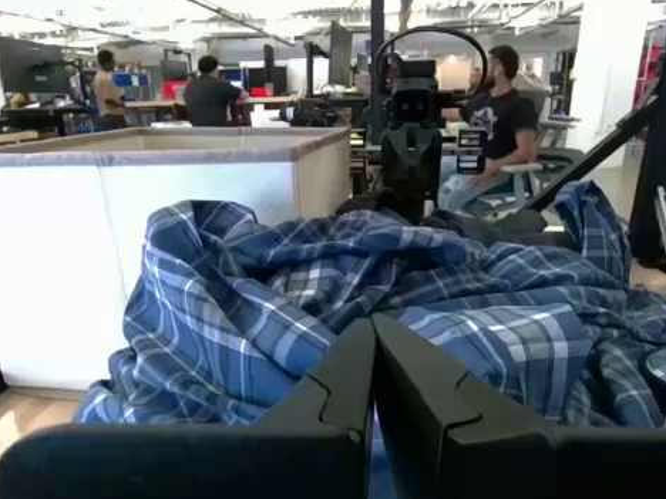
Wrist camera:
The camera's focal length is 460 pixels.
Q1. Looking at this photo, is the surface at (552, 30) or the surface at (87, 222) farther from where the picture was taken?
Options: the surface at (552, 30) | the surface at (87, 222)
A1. the surface at (552, 30)

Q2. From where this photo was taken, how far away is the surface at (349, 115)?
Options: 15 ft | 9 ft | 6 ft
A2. 9 ft

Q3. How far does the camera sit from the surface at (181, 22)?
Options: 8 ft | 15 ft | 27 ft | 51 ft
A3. 15 ft

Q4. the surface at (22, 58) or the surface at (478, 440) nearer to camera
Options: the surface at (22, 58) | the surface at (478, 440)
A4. the surface at (478, 440)

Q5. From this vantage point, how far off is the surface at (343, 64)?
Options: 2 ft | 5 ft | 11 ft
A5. 11 ft

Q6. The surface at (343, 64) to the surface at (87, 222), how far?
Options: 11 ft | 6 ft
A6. 11 ft

